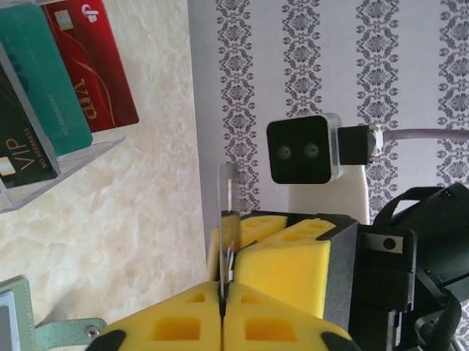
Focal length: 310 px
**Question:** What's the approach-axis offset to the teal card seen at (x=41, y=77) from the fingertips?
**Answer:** 12.4 cm

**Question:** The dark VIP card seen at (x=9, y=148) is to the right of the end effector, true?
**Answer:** Nope

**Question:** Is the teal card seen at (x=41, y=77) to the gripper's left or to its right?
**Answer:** Left

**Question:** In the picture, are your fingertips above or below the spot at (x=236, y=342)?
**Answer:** Above

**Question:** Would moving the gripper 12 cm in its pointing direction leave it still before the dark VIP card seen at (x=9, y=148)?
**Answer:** Nope

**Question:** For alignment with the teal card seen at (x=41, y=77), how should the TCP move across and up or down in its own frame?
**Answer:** Left 11.1 cm / up 5.2 cm

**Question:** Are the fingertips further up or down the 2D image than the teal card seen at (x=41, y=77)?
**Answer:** Down

